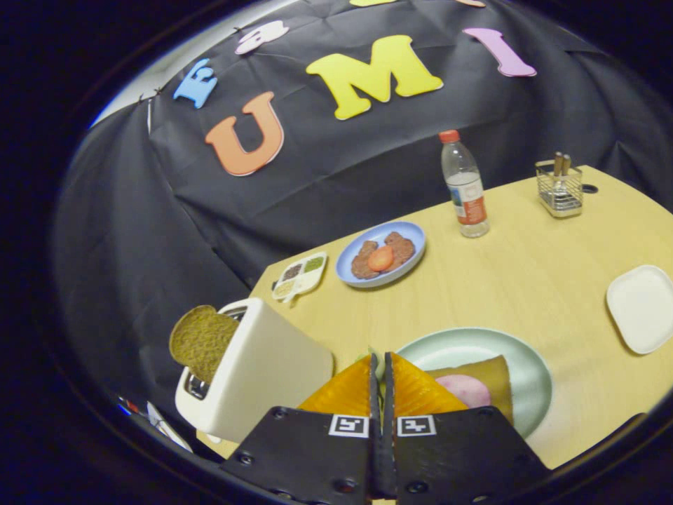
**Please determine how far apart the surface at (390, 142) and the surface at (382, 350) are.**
about 25.6 inches

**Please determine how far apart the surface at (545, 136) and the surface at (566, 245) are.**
about 22.9 inches

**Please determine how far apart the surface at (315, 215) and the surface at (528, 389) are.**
about 31.5 inches

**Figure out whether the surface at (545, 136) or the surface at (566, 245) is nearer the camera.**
the surface at (566, 245)

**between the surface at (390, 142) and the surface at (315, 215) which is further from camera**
the surface at (315, 215)

